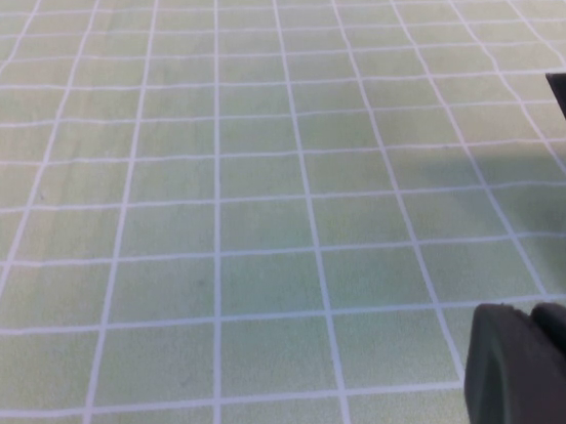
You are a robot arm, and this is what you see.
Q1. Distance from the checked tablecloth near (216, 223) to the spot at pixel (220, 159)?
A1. Measured in 3D, the distance from the spot at pixel (220, 159) to the checked tablecloth near (216, 223) is 0.053 m.

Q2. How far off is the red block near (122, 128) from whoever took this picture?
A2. There isn't a red block in this view.

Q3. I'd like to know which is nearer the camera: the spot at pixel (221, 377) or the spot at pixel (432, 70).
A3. Of the spot at pixel (221, 377) and the spot at pixel (432, 70), nearest the camera position is the spot at pixel (221, 377).

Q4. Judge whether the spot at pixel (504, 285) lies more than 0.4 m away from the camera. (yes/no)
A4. no

